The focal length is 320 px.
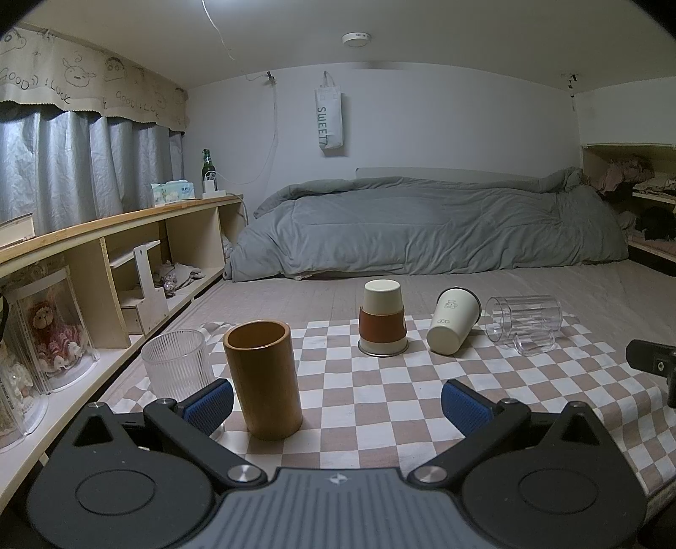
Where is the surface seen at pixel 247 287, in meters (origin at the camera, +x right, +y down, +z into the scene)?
(-0.312, -0.075, 1.058)

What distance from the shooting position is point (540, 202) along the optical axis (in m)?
1.26

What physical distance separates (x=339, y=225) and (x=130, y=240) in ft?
2.48

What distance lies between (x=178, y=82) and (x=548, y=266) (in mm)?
1915

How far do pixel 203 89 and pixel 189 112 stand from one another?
0.14 meters

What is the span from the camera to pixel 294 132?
4.379ft

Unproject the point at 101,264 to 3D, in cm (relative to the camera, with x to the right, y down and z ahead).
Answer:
(-48.5, -9.2, 50.8)

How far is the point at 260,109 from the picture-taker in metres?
1.28

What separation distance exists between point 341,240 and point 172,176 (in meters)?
0.89

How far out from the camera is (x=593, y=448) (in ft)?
0.18

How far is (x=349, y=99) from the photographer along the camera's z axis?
4.180 feet

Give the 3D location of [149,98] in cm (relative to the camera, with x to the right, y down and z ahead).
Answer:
(-80.2, -89.6, 93.5)

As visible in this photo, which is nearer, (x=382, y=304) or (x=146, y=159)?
(x=382, y=304)

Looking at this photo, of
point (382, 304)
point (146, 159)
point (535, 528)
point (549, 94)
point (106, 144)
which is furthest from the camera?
point (549, 94)

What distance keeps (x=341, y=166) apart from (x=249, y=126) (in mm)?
502

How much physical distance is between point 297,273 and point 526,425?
107.5 centimetres

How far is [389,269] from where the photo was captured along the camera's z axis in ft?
3.73

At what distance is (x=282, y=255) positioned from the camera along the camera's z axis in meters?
1.12

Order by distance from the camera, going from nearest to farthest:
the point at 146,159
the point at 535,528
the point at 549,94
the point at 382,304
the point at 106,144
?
1. the point at 535,528
2. the point at 382,304
3. the point at 106,144
4. the point at 146,159
5. the point at 549,94

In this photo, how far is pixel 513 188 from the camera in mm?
1323

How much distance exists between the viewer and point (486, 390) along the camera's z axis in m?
0.38

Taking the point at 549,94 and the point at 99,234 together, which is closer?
the point at 99,234

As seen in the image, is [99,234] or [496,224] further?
[496,224]
